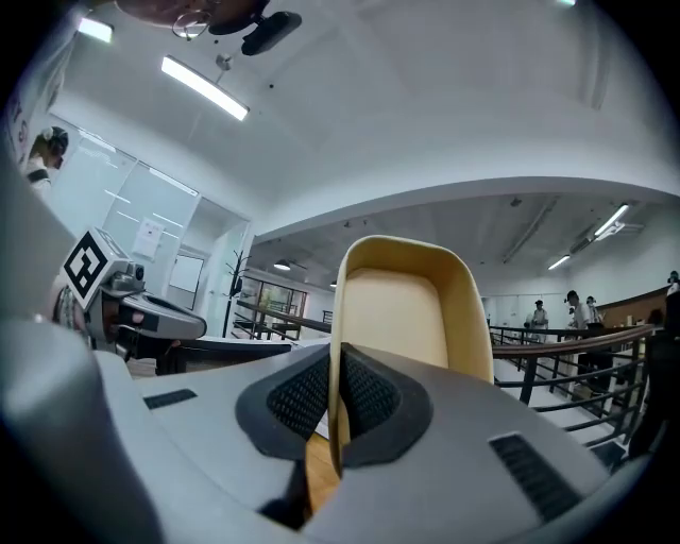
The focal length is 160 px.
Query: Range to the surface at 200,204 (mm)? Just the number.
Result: 1962
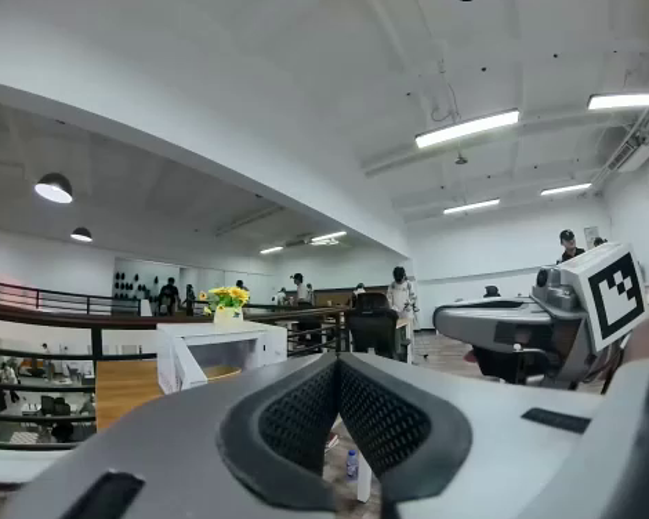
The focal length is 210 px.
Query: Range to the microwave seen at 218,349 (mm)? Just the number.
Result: 853
